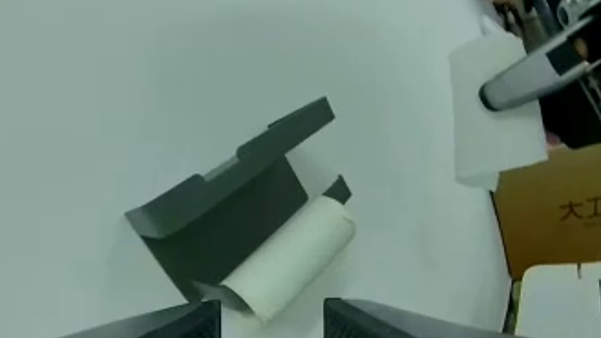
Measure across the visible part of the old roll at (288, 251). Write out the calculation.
Real span ≈ 5.3 cm
Edges: (272, 234), (314, 278)
Apparent span = √((314 - 272)² + (278 - 234)²) = 61 px
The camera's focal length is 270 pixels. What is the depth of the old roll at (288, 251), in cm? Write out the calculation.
Depth = focal length × real span / apparent span = 270 × 5.3 / 61 = 23.5 cm
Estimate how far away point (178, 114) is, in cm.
24.8
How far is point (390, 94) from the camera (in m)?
0.50
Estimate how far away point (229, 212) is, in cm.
24.8
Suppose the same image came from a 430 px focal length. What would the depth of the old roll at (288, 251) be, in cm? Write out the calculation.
Depth = focal length × real span / apparent span = 430 × 5.3 / 61 = 37.4 cm
